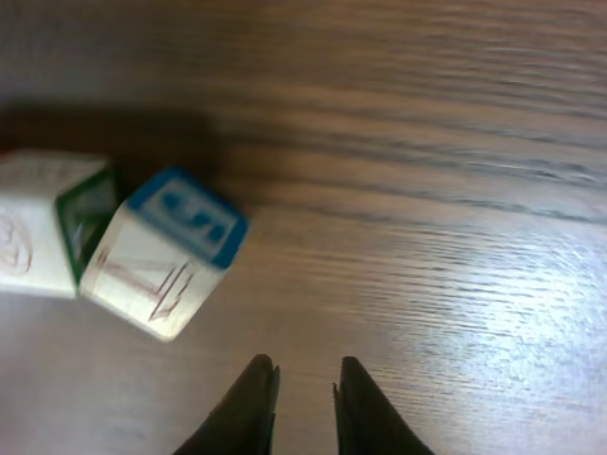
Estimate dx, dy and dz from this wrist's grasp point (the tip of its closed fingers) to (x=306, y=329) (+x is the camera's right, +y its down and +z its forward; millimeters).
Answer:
(1, 1, 50)

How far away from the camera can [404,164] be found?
0.114 metres

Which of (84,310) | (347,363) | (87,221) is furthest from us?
(84,310)

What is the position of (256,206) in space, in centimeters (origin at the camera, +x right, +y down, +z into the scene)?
(-1.4, -0.6, 12.5)

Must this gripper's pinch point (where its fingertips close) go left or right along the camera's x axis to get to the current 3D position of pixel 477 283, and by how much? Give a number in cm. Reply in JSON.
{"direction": "right", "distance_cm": 5.5}

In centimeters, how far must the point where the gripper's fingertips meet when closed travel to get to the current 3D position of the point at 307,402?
7.6

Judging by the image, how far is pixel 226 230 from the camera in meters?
0.115

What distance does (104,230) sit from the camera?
0.118 metres

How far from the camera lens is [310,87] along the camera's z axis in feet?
0.351

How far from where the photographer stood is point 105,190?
11.8 centimetres

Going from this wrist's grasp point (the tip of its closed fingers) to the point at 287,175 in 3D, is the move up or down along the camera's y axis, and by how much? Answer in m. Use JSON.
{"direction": "up", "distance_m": 0.050}

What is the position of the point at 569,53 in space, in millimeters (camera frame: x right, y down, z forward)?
(64, -42, 97)

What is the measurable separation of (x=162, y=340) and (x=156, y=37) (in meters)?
0.106

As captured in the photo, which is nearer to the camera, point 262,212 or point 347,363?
point 347,363

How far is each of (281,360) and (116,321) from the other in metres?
0.063

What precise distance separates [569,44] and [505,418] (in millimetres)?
131

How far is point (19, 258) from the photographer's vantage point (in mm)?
105

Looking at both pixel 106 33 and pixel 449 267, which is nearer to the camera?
pixel 106 33

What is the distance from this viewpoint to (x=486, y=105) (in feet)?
0.343

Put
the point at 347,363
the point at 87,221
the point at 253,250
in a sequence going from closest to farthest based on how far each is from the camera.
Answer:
the point at 347,363 < the point at 87,221 < the point at 253,250

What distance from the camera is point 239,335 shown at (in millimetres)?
150

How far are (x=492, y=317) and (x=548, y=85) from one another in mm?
73

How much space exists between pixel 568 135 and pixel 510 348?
2.87 inches

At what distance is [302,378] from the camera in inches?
6.15

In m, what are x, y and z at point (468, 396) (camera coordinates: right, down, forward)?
(0.061, 0.063, 0.151)

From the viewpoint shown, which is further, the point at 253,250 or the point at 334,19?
the point at 253,250

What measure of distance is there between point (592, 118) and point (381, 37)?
0.058 metres
